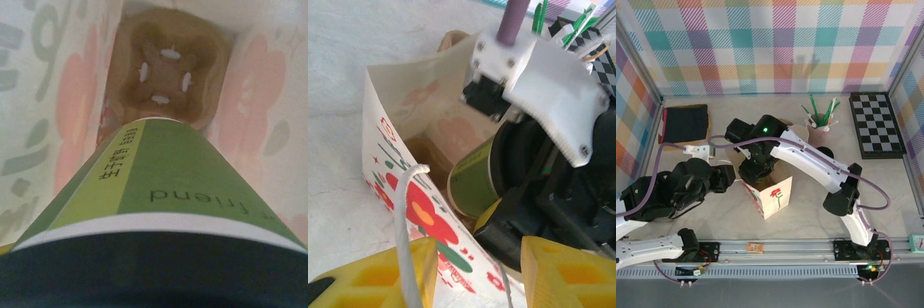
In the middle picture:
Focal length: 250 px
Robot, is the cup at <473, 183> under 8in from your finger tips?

Yep

